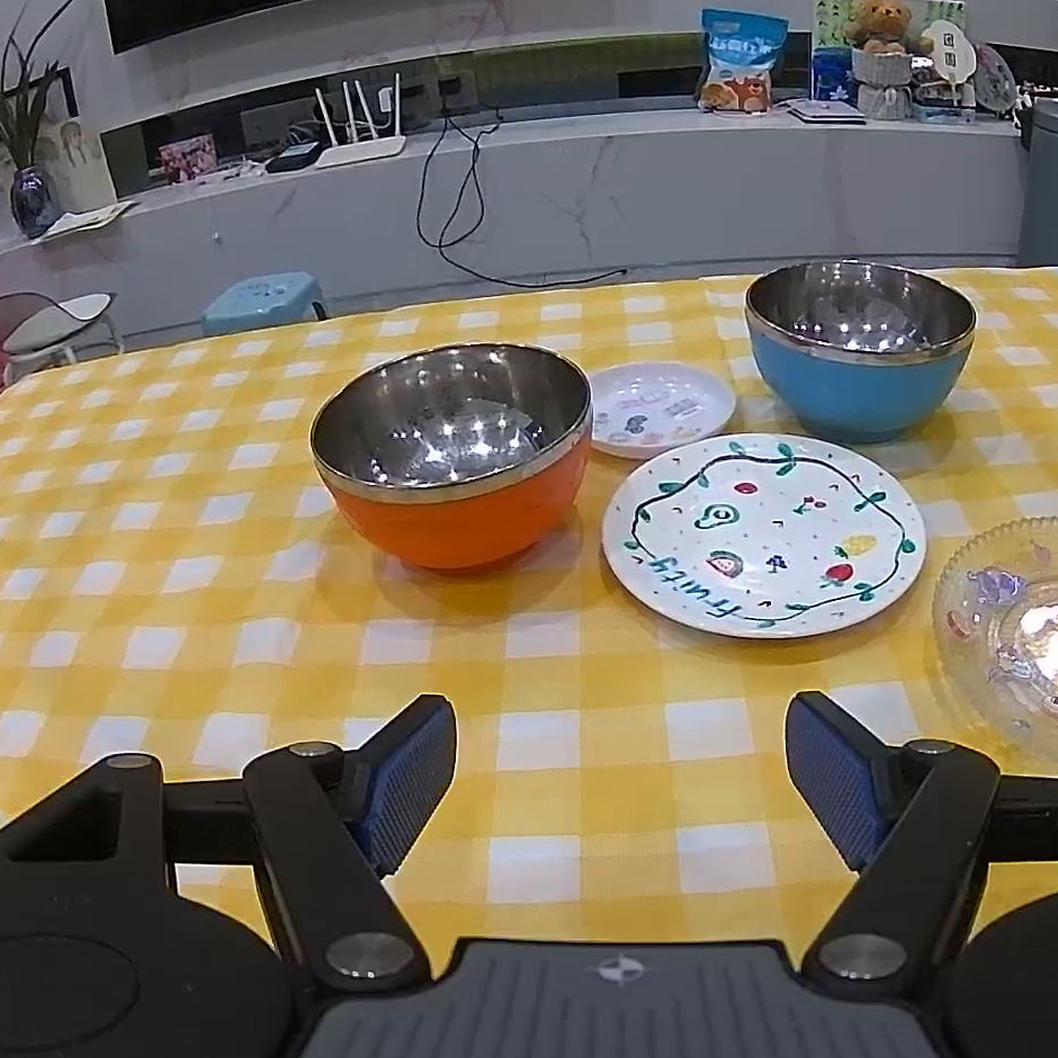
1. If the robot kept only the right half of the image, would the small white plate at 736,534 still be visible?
Yes.
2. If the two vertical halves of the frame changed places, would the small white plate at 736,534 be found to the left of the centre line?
Yes.
